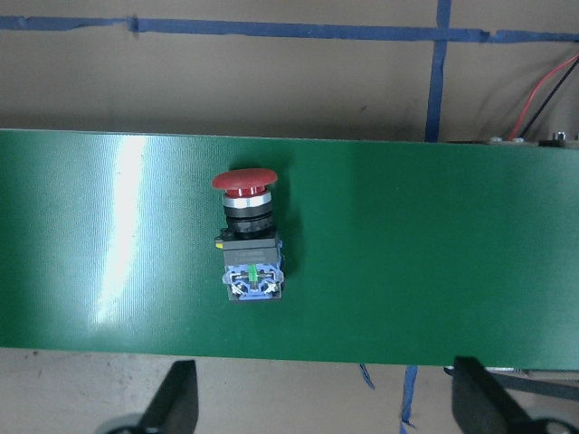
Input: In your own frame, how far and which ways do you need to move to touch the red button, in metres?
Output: 0.039 meters left, 0.068 meters up, 0.091 meters forward
